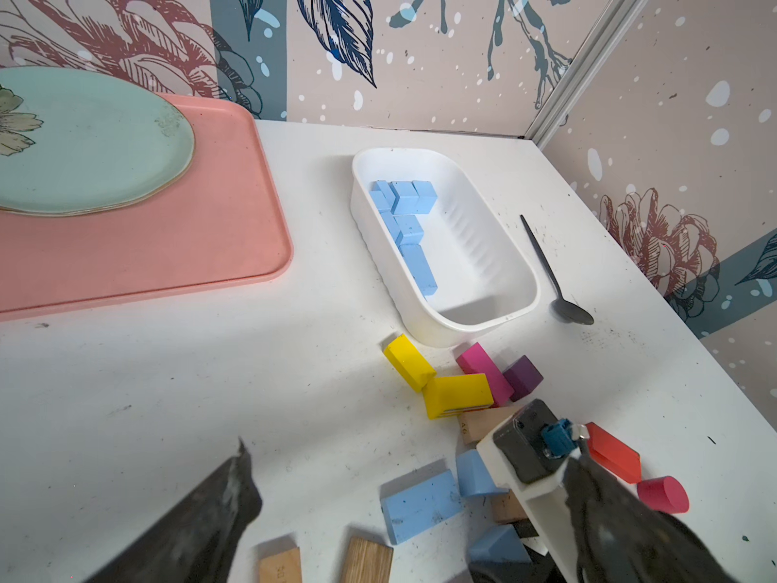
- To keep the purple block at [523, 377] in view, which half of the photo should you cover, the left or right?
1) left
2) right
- 1)
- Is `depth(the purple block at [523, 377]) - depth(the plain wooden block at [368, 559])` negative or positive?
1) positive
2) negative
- 1)
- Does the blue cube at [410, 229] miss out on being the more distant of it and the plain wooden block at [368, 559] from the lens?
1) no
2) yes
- 1)
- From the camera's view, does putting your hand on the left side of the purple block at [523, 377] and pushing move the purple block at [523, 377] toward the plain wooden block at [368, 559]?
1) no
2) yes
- 1)
